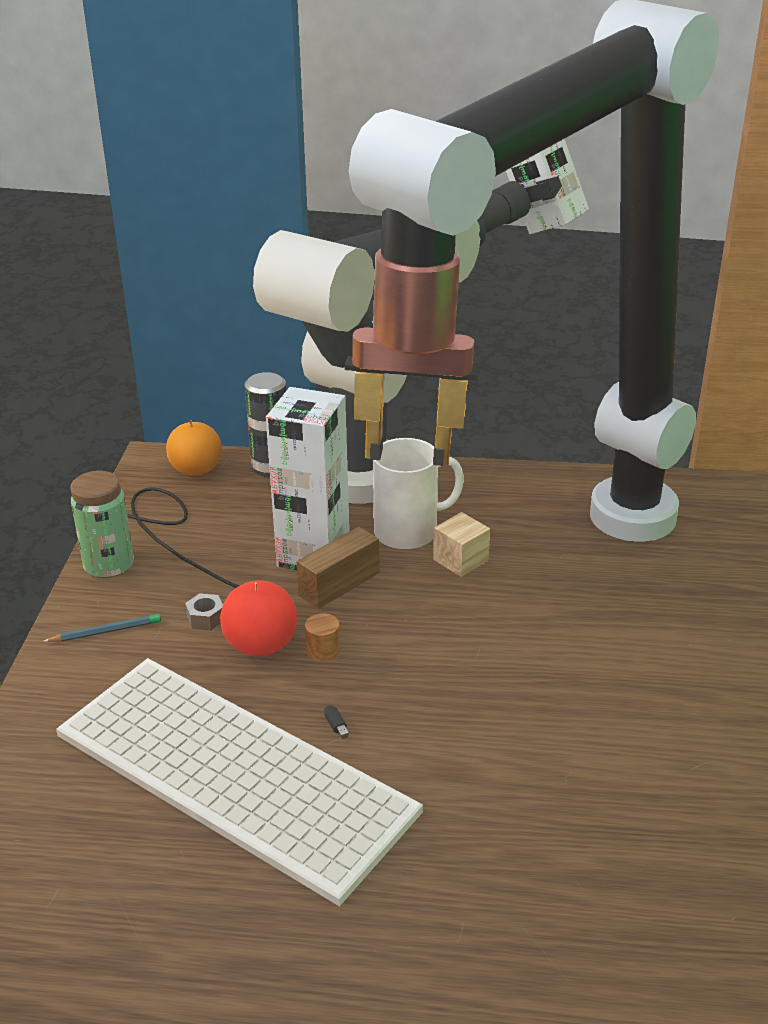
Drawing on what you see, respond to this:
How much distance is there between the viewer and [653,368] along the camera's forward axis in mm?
1367

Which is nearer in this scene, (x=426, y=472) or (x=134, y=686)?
(x=134, y=686)

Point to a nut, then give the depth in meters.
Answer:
(204, 611), 1.392 meters

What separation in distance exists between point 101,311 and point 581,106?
332.1 cm

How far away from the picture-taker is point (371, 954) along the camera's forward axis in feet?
3.345

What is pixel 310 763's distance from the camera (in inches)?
46.27

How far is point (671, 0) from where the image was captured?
4.197m

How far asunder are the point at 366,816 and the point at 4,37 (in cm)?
451.1

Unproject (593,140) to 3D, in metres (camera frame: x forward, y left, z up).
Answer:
(4.523, -0.780, 1.383)

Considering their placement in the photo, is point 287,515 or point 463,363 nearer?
point 463,363

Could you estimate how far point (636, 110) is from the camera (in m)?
1.177

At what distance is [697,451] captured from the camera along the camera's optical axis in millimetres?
2278

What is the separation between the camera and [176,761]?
1179 millimetres

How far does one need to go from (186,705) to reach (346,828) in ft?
0.764

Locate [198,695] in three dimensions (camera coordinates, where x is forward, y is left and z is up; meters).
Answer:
(1.255, 0.192, -0.189)

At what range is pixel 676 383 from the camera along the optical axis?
12.175 feet

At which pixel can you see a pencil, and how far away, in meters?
(106,628), 1.359 meters

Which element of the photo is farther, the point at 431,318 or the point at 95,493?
the point at 95,493

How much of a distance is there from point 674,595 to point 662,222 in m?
0.429
